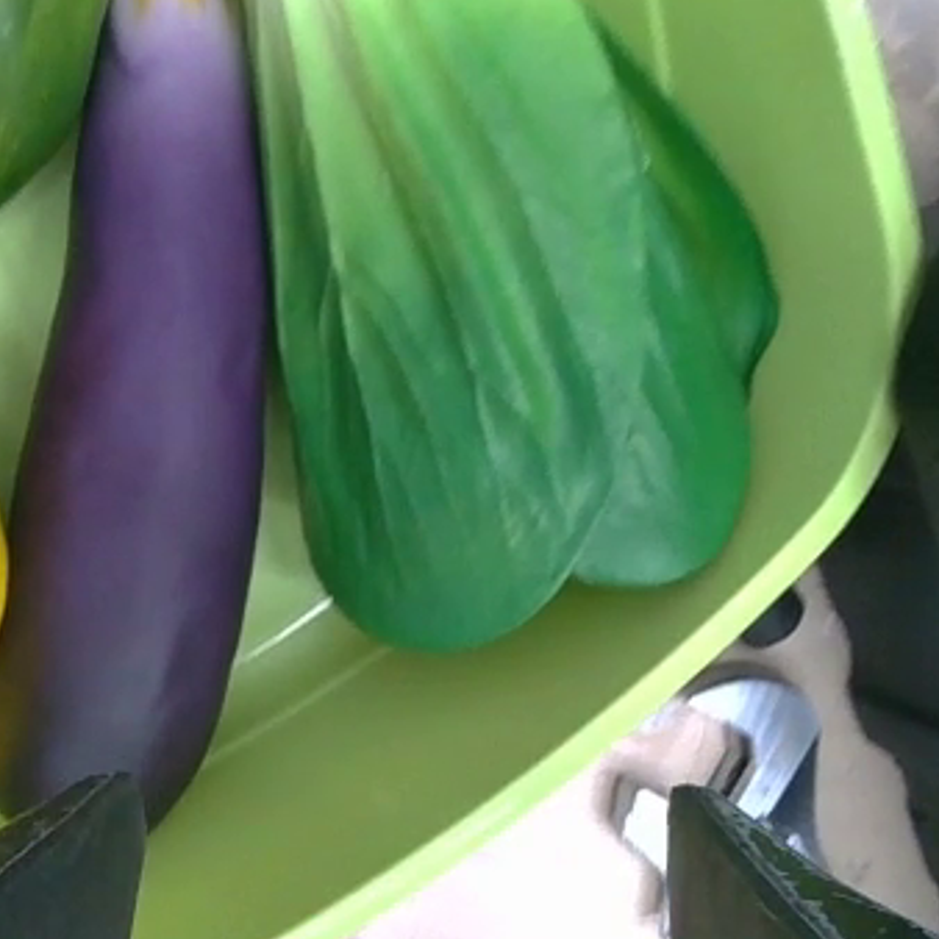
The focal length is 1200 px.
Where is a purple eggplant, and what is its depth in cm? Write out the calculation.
Location: (145, 423)
Endpoints: (45, 365), (265, 396)
Span in pixels = sqrt((265 - 45)^2 + (396 - 365)^2) = 222 px
Real span: about 4.3 cm
Distance = focal length * real span / span in pixels = 1200 * 4.3 / 222 = 23.2 cm
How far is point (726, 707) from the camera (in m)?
0.344
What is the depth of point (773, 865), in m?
0.113
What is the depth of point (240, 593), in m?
0.252
